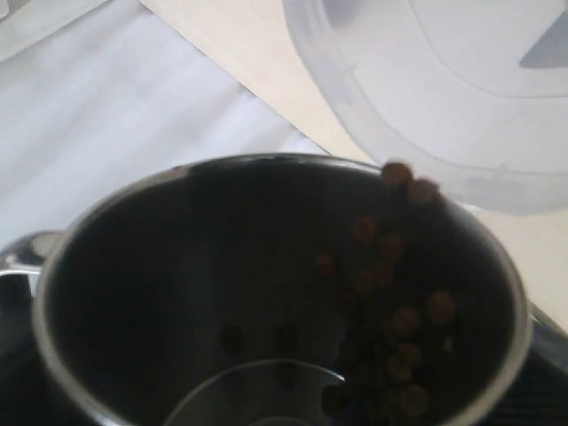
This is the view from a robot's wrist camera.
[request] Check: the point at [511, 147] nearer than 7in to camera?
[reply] Yep.
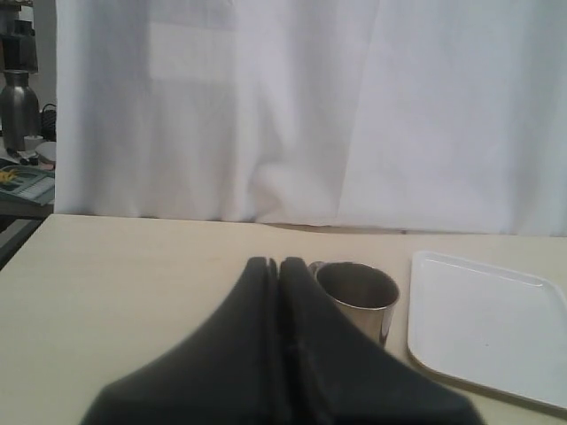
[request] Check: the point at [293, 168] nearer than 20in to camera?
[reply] Nope.
